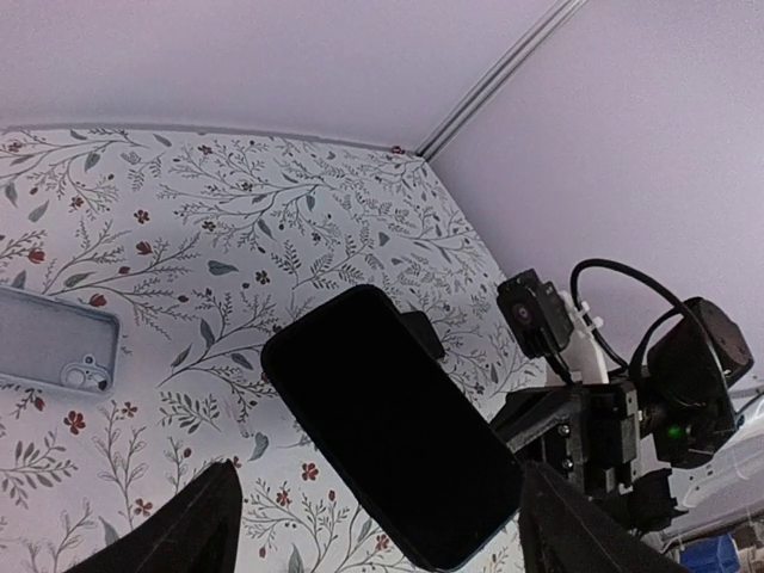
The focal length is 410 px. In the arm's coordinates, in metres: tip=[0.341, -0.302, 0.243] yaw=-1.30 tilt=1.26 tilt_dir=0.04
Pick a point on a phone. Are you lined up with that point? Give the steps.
Phone: pixel (418, 454)
Where the gripper would land, going straight down: (186, 530)
Offset right in the picture ≈ 0.069 m
Offset up in the picture ≈ 0.039 m
Picture right, in the arm's axes = (cos(yaw), sin(yaw)) = (cos(-1.30), sin(-1.30)) = (0.267, -0.964)
Picture up, in the arm's axes = (-sin(yaw), cos(yaw)) = (0.964, 0.267)
Move = offset right × picture right + offset up × picture up = 0.069 × (0.267, -0.964) + 0.039 × (0.964, 0.267) = (0.056, -0.056) m
New position = tip + move = (0.341, -0.302) + (0.056, -0.056) = (0.397, -0.358) m
Length of the move = √(0.056² + (-0.056)²) = 0.079 m
Lined up (within 0.02 m)? 0.079 ≥ 0.02, so no
